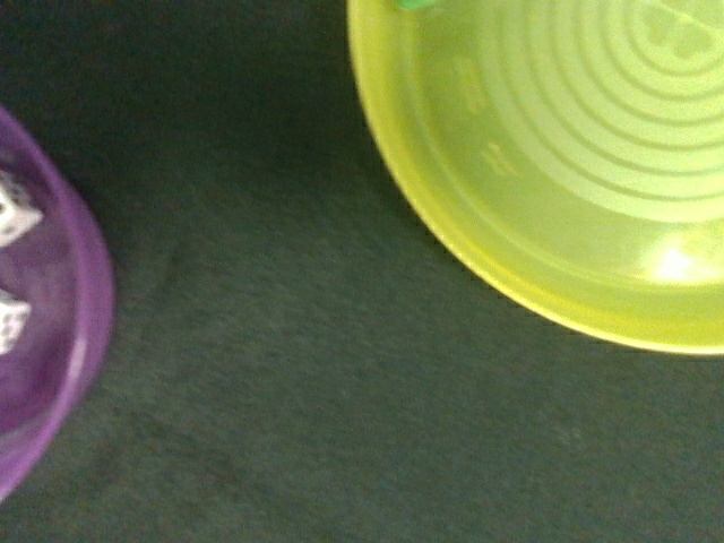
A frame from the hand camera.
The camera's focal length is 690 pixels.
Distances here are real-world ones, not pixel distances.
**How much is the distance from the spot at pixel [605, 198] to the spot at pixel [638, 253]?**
Around 0.018m, point to point.

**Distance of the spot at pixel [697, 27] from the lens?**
It's 0.194m away.

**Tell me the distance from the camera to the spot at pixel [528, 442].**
0.199m.

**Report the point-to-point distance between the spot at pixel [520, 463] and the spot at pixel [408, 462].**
Looks like 0.032m.

